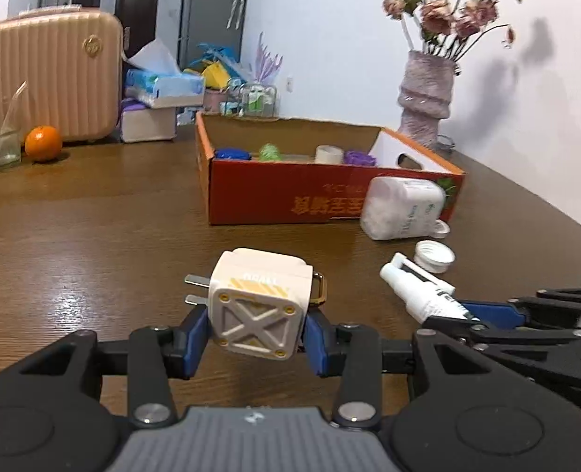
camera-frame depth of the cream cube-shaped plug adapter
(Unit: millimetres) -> About 138 millimeters.
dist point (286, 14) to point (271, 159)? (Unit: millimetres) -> About 1913 millimeters.
